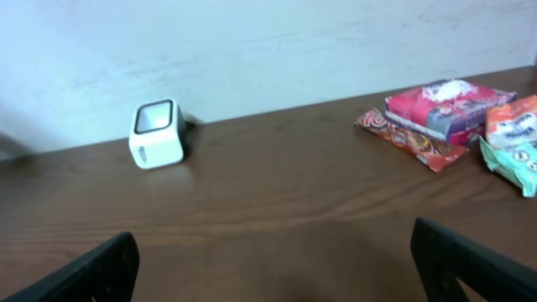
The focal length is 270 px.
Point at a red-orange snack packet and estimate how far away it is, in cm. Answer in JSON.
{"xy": [437, 153], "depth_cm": 35.5}
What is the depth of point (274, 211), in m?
0.347
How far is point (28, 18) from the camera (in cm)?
51.0
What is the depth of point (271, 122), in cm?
57.4
